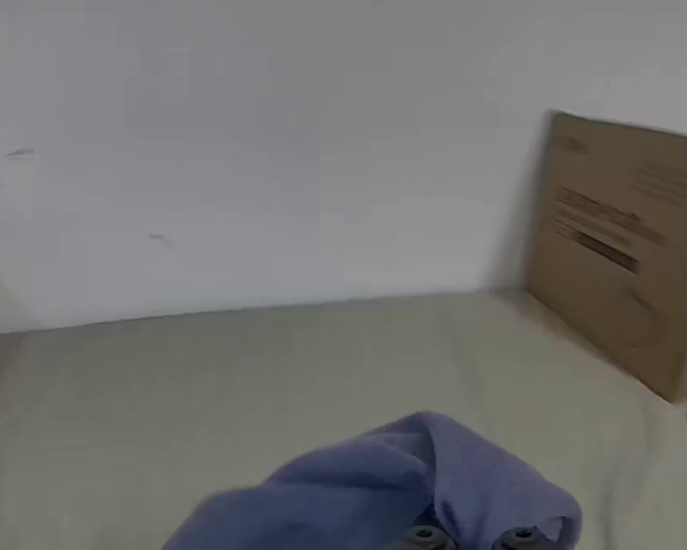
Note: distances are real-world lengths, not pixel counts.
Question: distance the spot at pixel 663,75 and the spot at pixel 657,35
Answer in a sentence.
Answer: The straight-line distance between the spot at pixel 663,75 and the spot at pixel 657,35 is 12.3 centimeters.

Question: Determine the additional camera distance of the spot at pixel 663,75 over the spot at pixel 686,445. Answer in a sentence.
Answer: The range offset of the spot at pixel 663,75 beyond the spot at pixel 686,445 is 43.2 centimeters.

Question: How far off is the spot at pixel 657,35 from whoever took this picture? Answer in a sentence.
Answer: The estimated depth of the spot at pixel 657,35 from the camera is 95.9 centimeters.

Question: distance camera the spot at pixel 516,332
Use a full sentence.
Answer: The distance from the camera to the spot at pixel 516,332 comes out to 98.2 centimeters.

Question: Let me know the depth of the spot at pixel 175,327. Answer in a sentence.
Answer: Seen from the camera, the spot at pixel 175,327 lies at a depth of 100.4 centimeters.

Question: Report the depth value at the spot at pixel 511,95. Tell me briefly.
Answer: The depth of the spot at pixel 511,95 is 99.5 centimeters.

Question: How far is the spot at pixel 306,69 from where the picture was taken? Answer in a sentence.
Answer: The camera sees the spot at pixel 306,69 at a depth of 91.9 centimeters.

